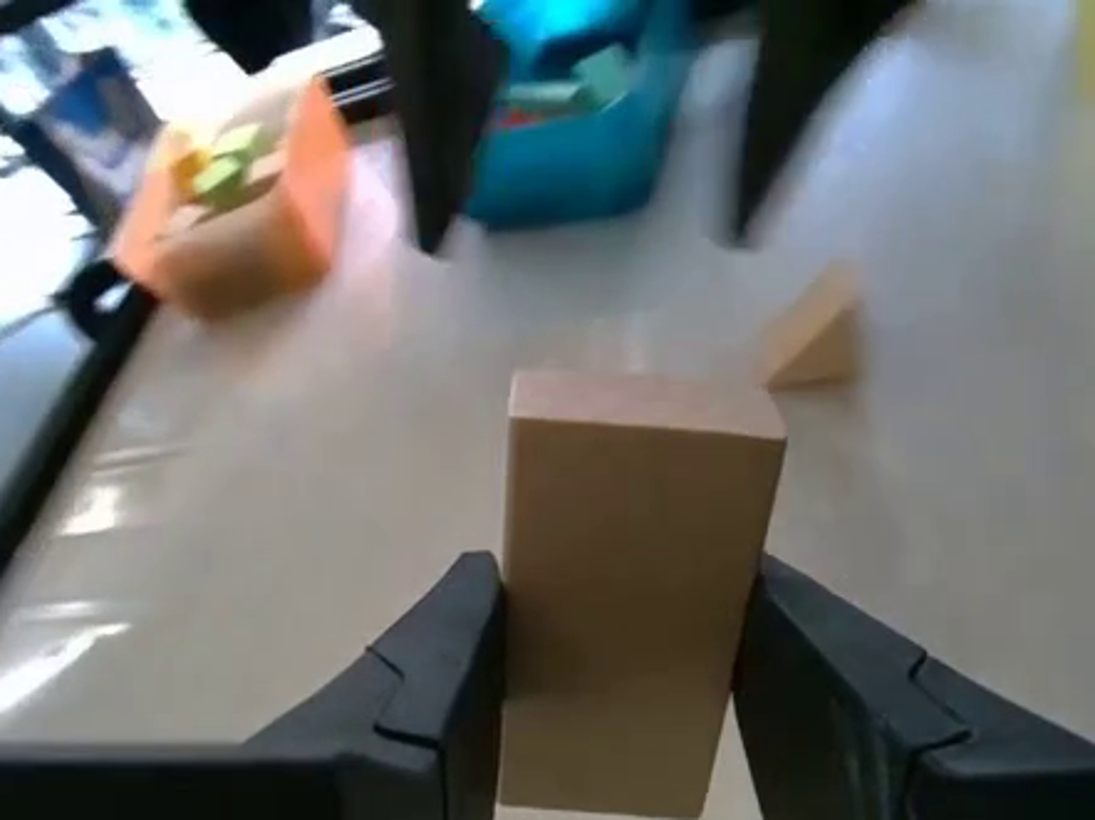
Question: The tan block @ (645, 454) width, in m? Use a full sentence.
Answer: The real width of the tan block @ (645, 454) is roughly 0.027 meters.

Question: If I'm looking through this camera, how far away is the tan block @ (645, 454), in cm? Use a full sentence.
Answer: Seen from the camera, the tan block @ (645, 454) lies at a depth of 8.4 centimeters.

